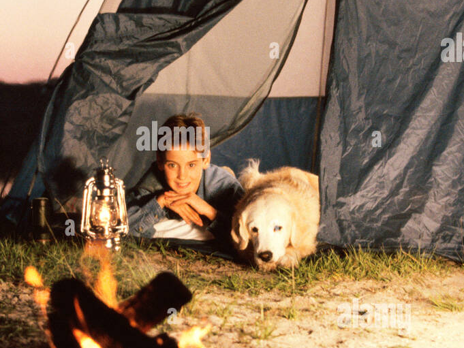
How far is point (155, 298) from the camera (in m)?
2.438
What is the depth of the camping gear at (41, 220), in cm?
509.0
